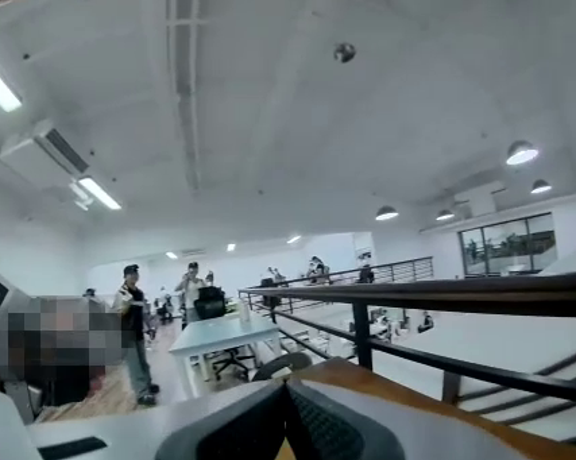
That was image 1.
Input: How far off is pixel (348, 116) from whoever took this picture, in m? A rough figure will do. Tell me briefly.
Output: Its depth is about 3.3 meters.
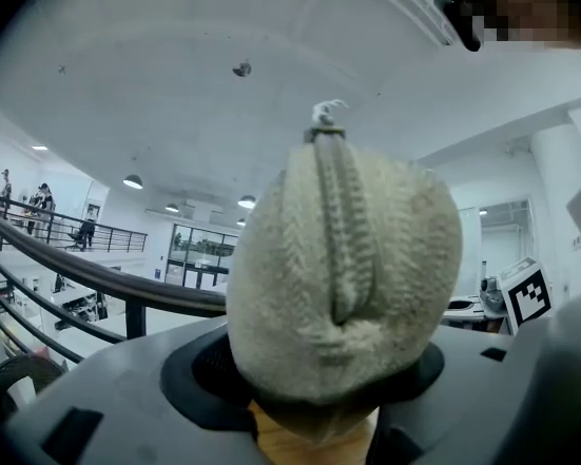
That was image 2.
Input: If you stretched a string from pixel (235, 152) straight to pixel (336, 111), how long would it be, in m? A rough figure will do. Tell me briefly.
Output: approx 2.6 meters
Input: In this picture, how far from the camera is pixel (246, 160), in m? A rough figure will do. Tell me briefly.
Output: 4.0 meters.
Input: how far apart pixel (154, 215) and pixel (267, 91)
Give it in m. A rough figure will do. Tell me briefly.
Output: Around 6.3 meters.
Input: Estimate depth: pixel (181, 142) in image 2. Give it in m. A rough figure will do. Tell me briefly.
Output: Its depth is about 3.3 meters.
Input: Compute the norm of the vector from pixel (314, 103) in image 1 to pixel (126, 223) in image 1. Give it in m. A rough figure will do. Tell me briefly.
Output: They're about 4.3 meters apart.
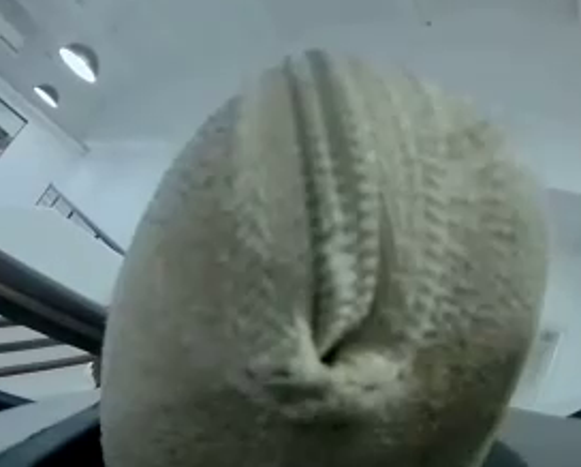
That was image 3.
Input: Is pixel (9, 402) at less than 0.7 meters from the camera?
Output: Yes
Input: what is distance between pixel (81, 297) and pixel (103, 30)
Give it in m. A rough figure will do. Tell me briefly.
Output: I'd say 5.1 meters.
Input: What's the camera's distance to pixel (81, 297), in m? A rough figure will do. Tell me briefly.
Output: It's 0.5 meters away.
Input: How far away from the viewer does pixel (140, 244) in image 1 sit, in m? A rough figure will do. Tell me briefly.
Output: That's 3.9 meters.
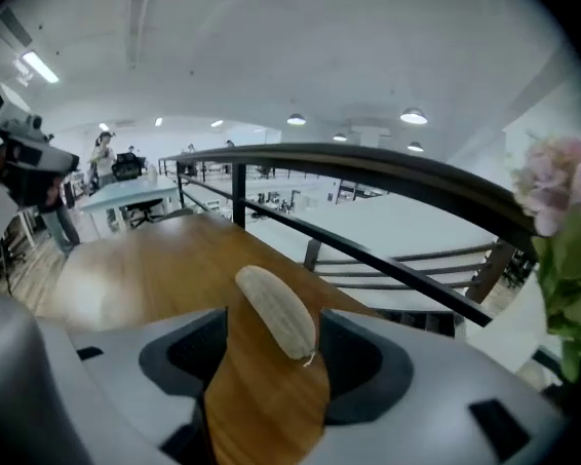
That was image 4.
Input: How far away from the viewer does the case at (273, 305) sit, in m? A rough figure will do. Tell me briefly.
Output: It's 0.2 meters away.
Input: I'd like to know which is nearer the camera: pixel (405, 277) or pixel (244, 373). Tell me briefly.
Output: Pixel (244, 373) sits closer.
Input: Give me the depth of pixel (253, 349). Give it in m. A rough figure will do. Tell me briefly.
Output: It's roughly 0.2 meters from the lens.
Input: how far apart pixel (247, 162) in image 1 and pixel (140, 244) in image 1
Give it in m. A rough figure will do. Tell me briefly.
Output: 2.8 meters or so.
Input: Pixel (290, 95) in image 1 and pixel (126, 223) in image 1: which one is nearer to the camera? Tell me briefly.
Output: That would be pixel (290, 95) in image 1.
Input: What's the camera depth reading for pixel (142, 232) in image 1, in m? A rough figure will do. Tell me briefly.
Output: Its depth is about 3.9 meters.
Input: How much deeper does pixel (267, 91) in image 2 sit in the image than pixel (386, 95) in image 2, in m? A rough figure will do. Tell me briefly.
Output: About 0.6 meters.
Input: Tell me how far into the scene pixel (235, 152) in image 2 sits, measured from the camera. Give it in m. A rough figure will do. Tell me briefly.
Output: The depth is 3.7 meters.
